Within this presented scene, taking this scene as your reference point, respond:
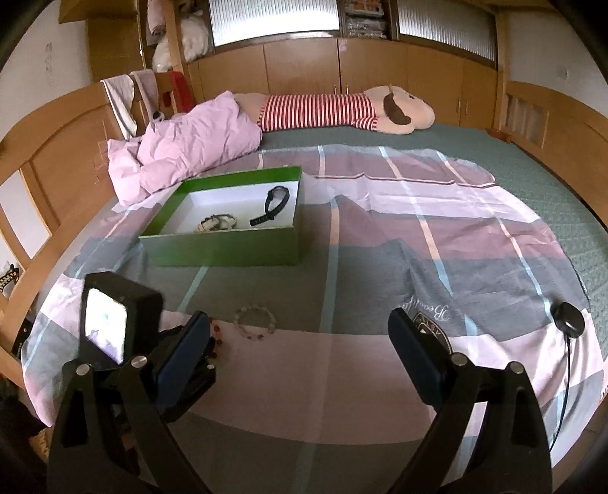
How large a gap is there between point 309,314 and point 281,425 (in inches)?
5.59

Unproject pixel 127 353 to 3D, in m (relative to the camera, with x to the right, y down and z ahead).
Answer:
(-0.112, 0.069, 0.108)

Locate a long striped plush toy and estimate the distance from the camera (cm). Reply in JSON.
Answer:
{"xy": [342, 110], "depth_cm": 89.8}

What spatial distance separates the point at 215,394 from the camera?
215mm

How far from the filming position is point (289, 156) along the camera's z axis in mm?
693

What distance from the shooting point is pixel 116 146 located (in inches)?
22.38

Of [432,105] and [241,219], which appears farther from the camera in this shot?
[432,105]

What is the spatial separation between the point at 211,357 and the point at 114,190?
26.59 inches

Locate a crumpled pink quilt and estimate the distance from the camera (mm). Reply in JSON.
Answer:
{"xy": [190, 152], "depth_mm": 625}

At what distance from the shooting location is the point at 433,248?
1.135ft

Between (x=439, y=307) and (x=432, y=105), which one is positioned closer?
(x=439, y=307)

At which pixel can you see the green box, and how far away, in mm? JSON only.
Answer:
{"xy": [228, 249], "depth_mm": 336}

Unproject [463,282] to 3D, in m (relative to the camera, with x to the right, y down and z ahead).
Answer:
(0.244, 0.052, 0.288)

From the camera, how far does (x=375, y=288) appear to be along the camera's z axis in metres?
0.306

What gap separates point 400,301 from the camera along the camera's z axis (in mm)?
282

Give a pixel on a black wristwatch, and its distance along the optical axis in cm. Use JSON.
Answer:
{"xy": [274, 205], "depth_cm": 47.6}

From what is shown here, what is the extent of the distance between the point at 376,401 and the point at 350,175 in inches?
19.57

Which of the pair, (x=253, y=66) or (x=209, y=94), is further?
(x=209, y=94)

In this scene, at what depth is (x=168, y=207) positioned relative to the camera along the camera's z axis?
42.2cm

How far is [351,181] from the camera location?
0.530m

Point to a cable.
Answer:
(569, 364)

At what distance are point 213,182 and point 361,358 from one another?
1.467ft
